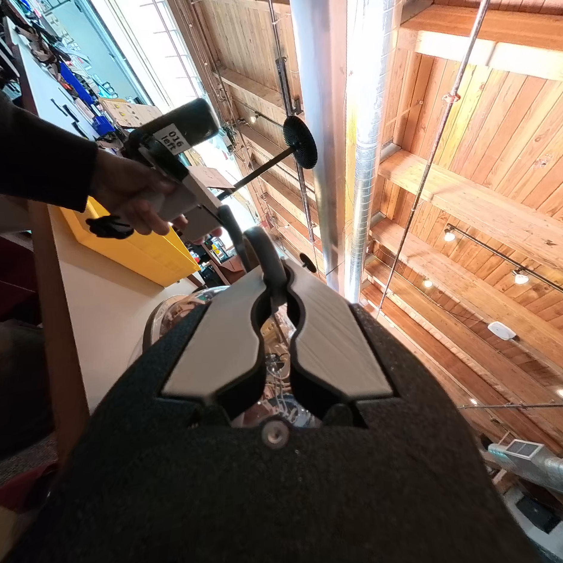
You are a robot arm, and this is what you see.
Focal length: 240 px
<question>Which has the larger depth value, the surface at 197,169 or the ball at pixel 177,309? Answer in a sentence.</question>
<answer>Of the surface at 197,169 and the ball at pixel 177,309, the more distant from the viewpoint is the surface at 197,169.</answer>
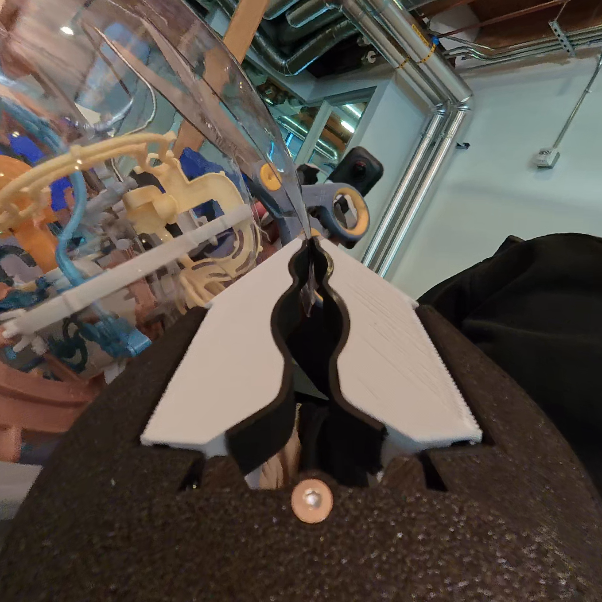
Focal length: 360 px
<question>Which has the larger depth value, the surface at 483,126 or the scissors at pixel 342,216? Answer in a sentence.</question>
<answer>Of the surface at 483,126 and the scissors at pixel 342,216, the more distant from the viewpoint is the surface at 483,126.</answer>
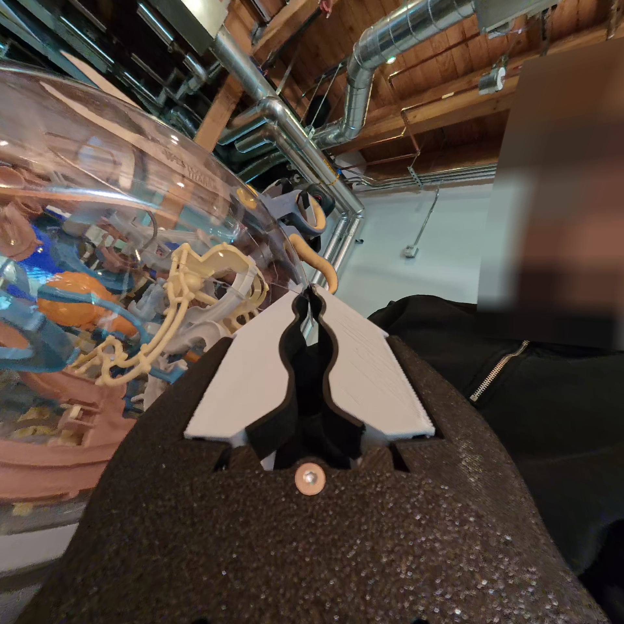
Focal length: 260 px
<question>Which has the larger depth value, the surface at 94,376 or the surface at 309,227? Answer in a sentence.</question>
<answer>Of the surface at 94,376 and the surface at 309,227, the more distant from the viewpoint is the surface at 309,227.</answer>
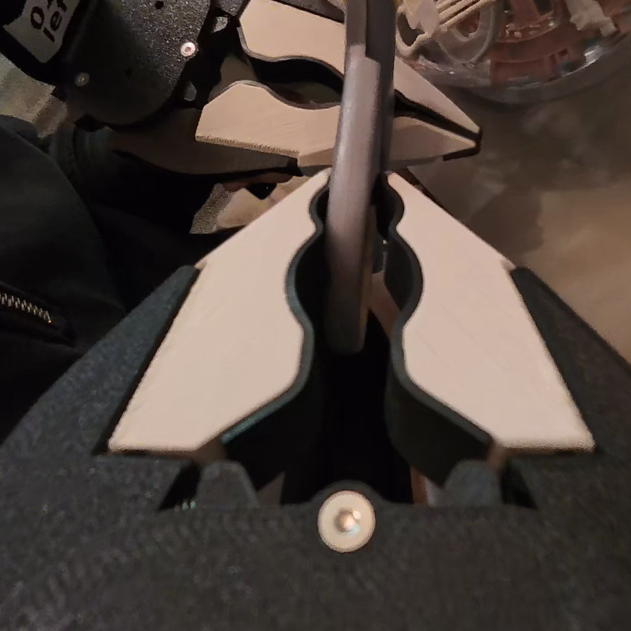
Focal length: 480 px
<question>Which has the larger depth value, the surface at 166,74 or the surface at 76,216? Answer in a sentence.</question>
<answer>Of the surface at 166,74 and the surface at 76,216, the more distant from the viewpoint is the surface at 76,216.</answer>
